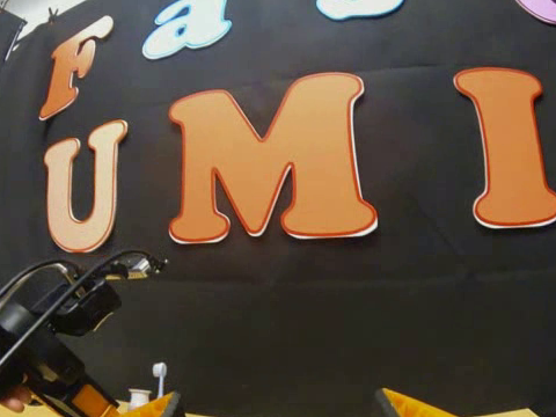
the surface at (378,103) camera distance	0.539 metres
farther from viewpoint the surface at (86,181) vs the surface at (535,31)	The surface at (86,181)
distance between the surface at (132,370) and the surface at (86,181)	0.460 metres
lens-to-surface at (242,234) distance	0.584 metres
